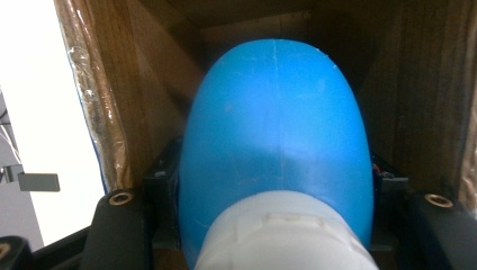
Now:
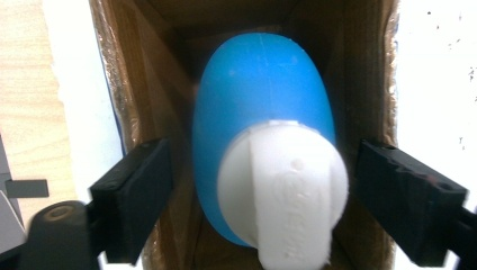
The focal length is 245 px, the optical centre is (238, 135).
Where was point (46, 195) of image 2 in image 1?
[57, 189]
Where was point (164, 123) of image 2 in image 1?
[166, 134]
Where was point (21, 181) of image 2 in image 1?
[33, 175]
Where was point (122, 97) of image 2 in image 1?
[100, 115]
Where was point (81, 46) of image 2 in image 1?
hidden
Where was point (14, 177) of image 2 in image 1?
[26, 170]
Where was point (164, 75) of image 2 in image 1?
[168, 75]
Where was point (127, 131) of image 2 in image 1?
[109, 158]
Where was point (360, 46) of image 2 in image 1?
[431, 46]
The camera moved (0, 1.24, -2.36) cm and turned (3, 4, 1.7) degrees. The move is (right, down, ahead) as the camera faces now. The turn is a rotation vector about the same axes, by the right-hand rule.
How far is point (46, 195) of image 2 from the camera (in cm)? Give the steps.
Same point in image 1: (57, 189)
Lens distortion: small
Without the rotation = (57, 189) rotated by (-3, -4, -1.7) degrees = (28, 212)
Parallax in x = 28 - 46 = -18 px
Pixels from centre = 28 - 238 = -210 px
Depth = (focal length * move right - pixels from centre * move ahead) / parallax = (245 * 0 - (-210) * (-2.36)) / (-18) = (0 - 495.6) / (-18) = -495.6 / (-18) = 27.5 cm
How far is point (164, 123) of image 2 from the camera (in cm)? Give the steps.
Same point in image 1: (166, 134)
Lens distortion: small
Without the rotation = (166, 134) rotated by (-3, -4, -1.7) degrees = (147, 149)
Parallax in y = 149 - 123 = 26 px
Pixels from centre = 149 - 135 = 14 px
Depth = (focal length * move down - pixels from centre * move ahead) / parallax = (245 * 1.24 - 14 * (-2.36)) / 26 = (303.8 - (-33.04)) / 26 = 336.84 / 26 = 13.0 cm
